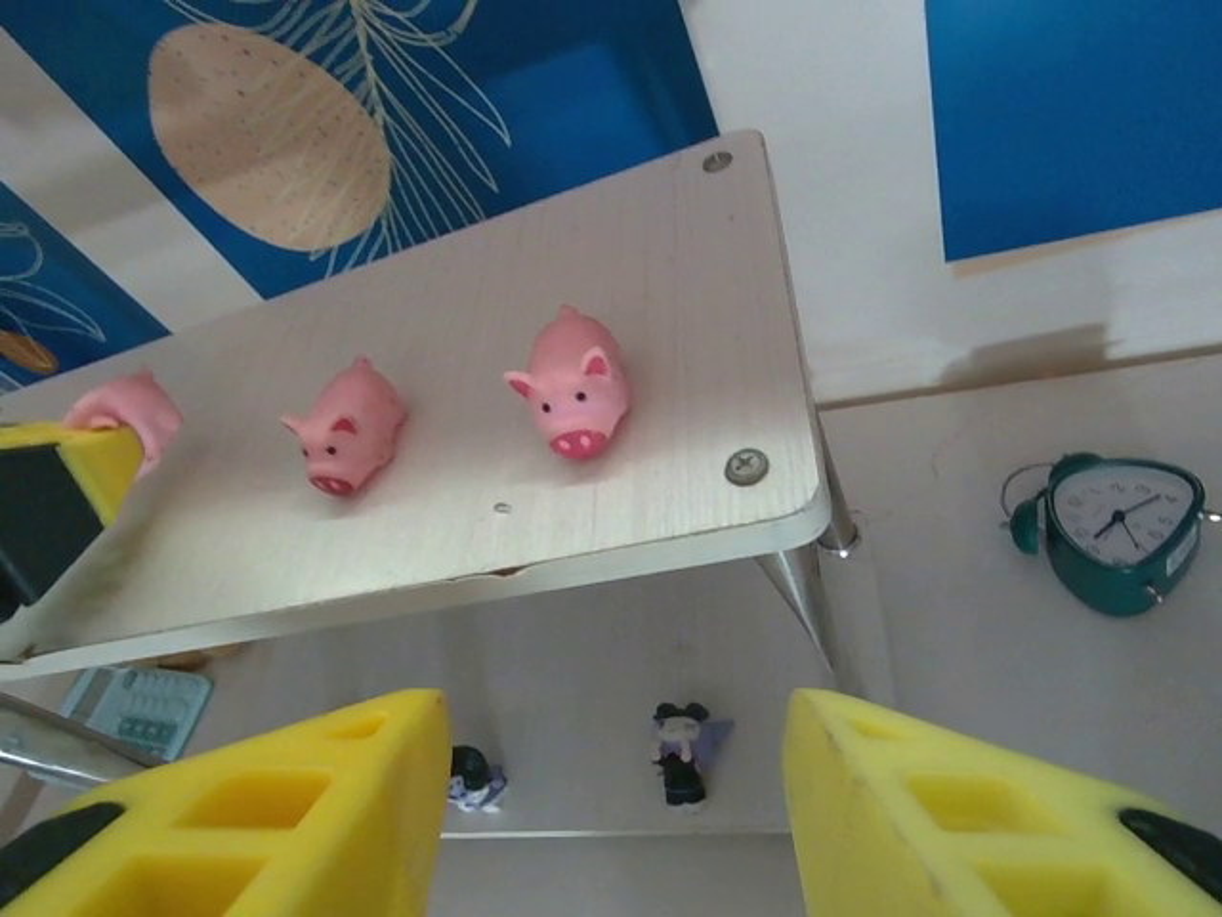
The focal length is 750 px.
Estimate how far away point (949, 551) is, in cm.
53.2
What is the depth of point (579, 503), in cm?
22.4
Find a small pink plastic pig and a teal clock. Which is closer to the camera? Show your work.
Small pink plastic pig: pixel (350, 430), depth ~ 25.6 cm
Teal clock: pixel (1114, 520), depth ~ 45.4 cm
Comparison: 25.6 < 45.4
Closer to the camera: small pink plastic pig
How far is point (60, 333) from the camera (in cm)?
72.2
